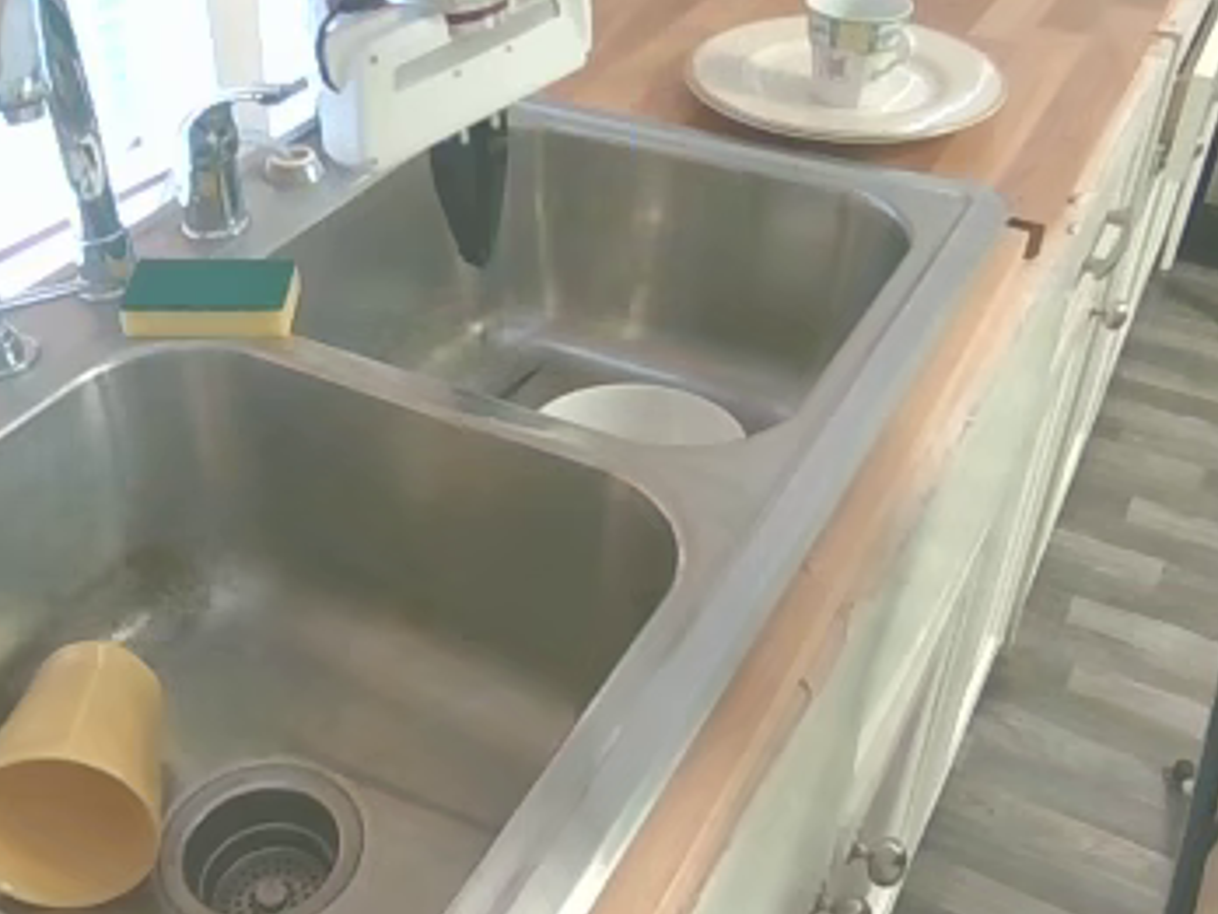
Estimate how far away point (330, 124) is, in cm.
75.5
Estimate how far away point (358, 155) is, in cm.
75.2
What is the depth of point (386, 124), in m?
0.756
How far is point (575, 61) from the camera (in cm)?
85.7
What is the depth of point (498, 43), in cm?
80.2
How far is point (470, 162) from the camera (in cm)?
82.6
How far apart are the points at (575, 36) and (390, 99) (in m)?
0.156
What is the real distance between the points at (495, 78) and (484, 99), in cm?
1.4
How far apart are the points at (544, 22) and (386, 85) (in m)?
0.130
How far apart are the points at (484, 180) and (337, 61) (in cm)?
14.1
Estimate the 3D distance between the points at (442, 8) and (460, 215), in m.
0.136
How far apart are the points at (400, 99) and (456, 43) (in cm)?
5.2
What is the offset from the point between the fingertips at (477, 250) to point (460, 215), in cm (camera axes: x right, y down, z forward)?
-1.1, -2.0, -2.4
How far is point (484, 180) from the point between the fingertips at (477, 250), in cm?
5.1
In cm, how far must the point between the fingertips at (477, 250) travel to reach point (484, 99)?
10.6
